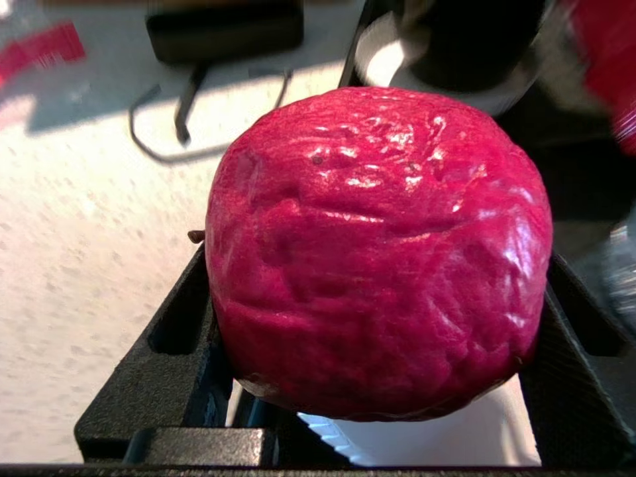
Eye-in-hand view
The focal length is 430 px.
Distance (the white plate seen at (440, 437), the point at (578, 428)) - 0.08 m.
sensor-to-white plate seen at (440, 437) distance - 0.14 m.
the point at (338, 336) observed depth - 0.07 m.
